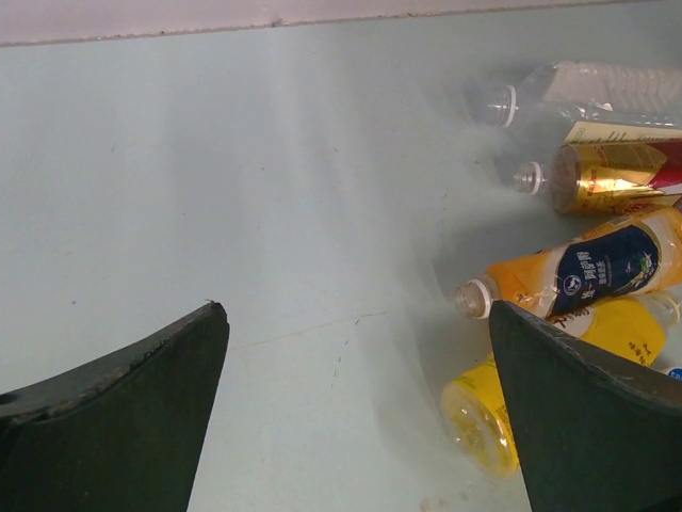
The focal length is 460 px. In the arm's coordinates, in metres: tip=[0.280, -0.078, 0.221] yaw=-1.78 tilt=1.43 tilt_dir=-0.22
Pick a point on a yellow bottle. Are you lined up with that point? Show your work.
Yellow bottle: at (638, 255)
Going straight down, the gripper lands at: (342, 433)
Gap right in the image ≈ 0.230 m
Gap up in the image ≈ 0.125 m
Image right, in the arm's axes = (cos(yaw), sin(yaw)) = (cos(-1.78), sin(-1.78)) = (-0.208, -0.978)
Image up, in the arm's axes = (-sin(yaw), cos(yaw)) = (0.978, -0.208)
Move = gap right × image right + gap up × image up = 0.230 × (-0.208, -0.978) + 0.125 × (0.978, -0.208) = (0.074, -0.251) m
Goal = tip + move = (0.280, -0.078) + (0.074, -0.251) = (0.354, -0.329) m
Length of the move = √(0.074² + (-0.251)²) = 0.262 m
Lined up (within 0.02 m)? 0.262 ≥ 0.02, so no
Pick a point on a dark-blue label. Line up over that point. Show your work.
Dark-blue label: at (611, 264)
Going straight down, the gripper lands at: (342, 433)
Gap right in the image ≈ 0.204 m
Gap up in the image ≈ 0.116 m
Image right, in the arm's axes = (cos(yaw), sin(yaw)) = (cos(-1.78), sin(-1.78)) = (-0.208, -0.978)
Image up, in the arm's axes = (-sin(yaw), cos(yaw)) = (0.978, -0.208)
Move = gap right × image right + gap up × image up = 0.204 × (-0.208, -0.978) + 0.116 × (0.978, -0.208) = (0.071, -0.224) m
Goal = tip + move = (0.280, -0.078) + (0.071, -0.224) = (0.351, -0.302) m
Length of the move = √(0.071² + (-0.224)²) = 0.235 m
Already lined up (within 0.02 m)? 0.235 ≥ 0.02, so no
